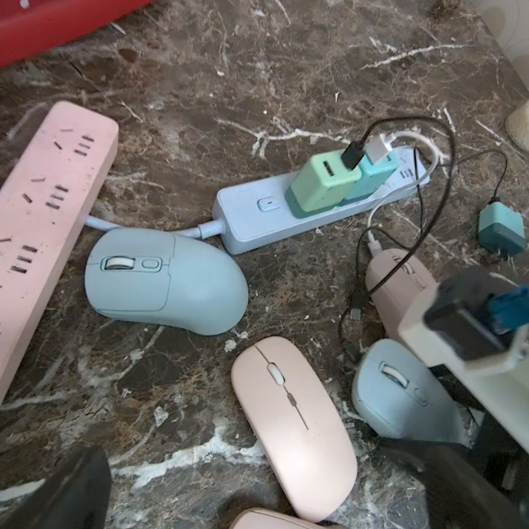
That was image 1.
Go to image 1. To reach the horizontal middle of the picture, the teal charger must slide left.
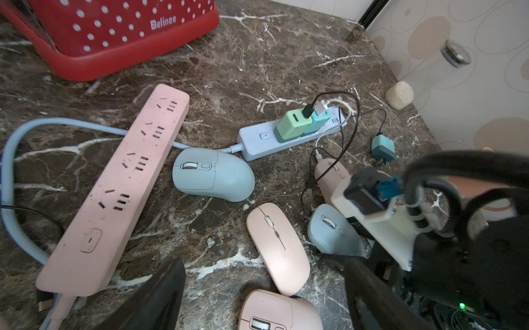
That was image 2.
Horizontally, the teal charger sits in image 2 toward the right.
